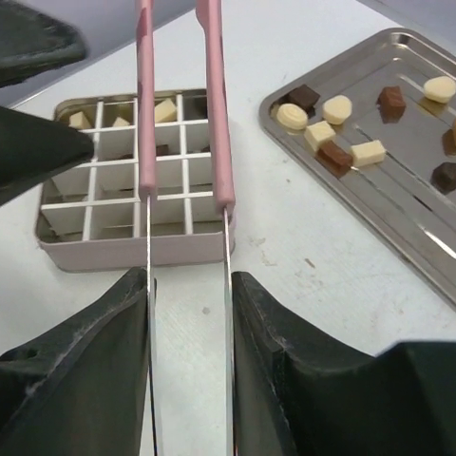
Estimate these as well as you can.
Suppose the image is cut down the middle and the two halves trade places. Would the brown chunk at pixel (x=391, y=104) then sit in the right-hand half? no
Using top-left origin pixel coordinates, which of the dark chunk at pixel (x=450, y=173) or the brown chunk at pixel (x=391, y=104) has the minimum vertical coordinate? the brown chunk
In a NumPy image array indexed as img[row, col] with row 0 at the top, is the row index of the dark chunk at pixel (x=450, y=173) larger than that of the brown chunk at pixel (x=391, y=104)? yes
